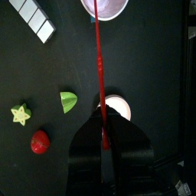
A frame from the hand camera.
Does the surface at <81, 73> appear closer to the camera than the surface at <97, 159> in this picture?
no
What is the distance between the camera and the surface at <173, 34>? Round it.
14 inches
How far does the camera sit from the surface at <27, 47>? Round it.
12 inches
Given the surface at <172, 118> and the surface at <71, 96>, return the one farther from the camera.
the surface at <172, 118>
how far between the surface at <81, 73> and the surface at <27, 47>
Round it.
6 inches
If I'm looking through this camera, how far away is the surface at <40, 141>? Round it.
14 inches
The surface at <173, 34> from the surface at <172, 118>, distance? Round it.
9 inches
